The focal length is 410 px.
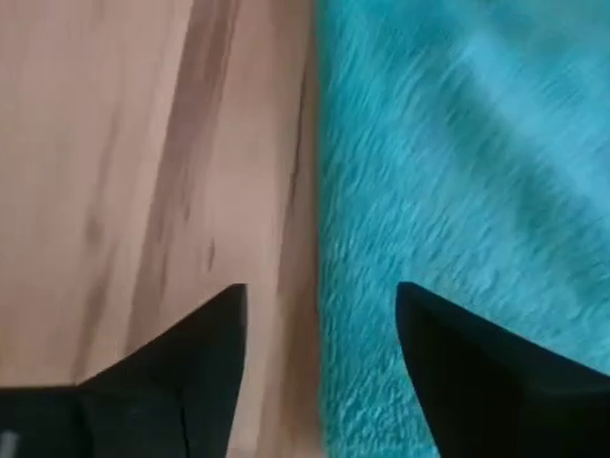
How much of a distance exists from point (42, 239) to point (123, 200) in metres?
0.026

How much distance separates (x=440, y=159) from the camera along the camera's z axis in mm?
153

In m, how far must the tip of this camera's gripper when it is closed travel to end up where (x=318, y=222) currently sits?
0.037

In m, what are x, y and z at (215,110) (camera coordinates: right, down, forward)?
(-0.031, -0.041, 0.140)

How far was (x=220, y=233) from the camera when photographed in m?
0.132

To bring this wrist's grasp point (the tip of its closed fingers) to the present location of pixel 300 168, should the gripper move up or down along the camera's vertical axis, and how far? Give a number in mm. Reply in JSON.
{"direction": "up", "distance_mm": 40}

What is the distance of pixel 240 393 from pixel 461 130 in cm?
12.1

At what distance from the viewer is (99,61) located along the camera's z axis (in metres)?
0.135

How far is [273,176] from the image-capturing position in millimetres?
139

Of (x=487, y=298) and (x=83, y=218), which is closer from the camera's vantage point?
(x=83, y=218)

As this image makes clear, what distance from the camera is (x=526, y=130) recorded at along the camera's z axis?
0.161m

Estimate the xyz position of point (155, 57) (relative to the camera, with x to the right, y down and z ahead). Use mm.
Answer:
(-51, -59, 139)

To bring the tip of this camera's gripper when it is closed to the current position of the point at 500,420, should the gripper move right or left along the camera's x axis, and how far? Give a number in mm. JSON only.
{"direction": "right", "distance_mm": 25}

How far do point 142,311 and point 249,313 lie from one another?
0.106ft

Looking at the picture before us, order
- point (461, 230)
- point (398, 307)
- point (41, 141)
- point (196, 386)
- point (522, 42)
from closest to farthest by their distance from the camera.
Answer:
point (196, 386) < point (398, 307) < point (41, 141) < point (461, 230) < point (522, 42)

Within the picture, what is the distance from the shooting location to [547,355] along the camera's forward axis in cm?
6.8

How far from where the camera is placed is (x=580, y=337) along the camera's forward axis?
0.149 metres

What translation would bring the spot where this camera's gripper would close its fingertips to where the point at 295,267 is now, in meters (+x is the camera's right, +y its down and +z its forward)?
(-0.009, -0.006, 0.025)

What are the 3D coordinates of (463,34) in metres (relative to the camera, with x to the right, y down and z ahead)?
(0.062, -0.076, 0.165)

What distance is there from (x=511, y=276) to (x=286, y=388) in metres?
0.088

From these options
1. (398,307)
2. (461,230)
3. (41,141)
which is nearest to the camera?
(398,307)

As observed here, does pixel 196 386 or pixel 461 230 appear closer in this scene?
pixel 196 386

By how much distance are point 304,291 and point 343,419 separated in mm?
41

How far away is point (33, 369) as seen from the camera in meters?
0.113

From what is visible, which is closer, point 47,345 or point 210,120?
point 47,345

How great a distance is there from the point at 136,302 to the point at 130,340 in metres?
0.011

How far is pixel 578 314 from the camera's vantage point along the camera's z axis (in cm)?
15.1
